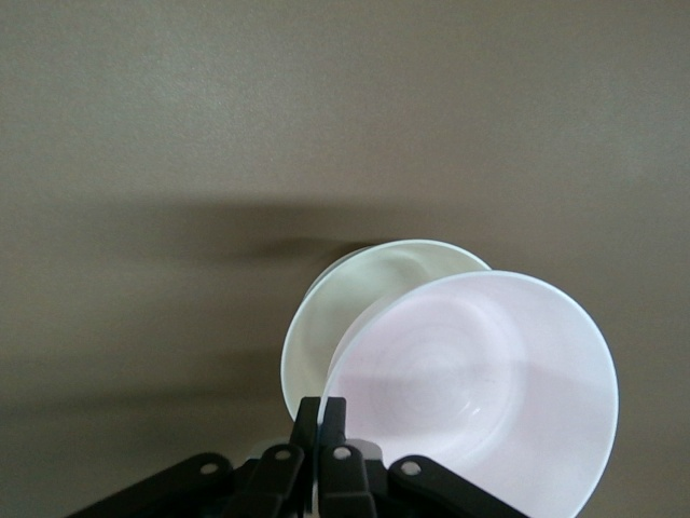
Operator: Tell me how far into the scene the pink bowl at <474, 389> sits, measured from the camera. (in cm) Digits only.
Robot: 19.5
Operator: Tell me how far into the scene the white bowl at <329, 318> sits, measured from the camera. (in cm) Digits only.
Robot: 22.6
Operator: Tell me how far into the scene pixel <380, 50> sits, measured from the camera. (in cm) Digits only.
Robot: 20.8
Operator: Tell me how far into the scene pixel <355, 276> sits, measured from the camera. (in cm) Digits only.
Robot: 22.6
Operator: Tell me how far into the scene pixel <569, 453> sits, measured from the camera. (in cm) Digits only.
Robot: 16.9
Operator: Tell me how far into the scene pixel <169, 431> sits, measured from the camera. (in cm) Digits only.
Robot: 23.1
